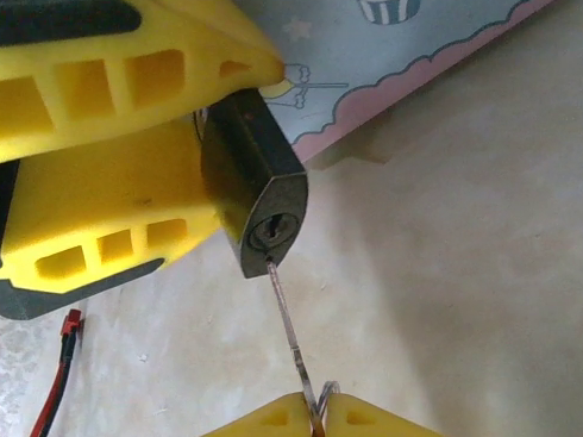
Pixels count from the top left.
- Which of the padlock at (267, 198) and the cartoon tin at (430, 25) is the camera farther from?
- That's the cartoon tin.
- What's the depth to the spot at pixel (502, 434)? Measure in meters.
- 0.085 m from the camera.
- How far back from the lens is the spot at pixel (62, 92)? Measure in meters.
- It's 0.068 m away.
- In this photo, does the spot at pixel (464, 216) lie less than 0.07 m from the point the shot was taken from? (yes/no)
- No.
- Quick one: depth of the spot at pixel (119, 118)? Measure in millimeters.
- I'd estimate 75 mm.
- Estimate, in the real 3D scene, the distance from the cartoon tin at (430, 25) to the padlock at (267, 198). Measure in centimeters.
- They're about 6.2 cm apart.
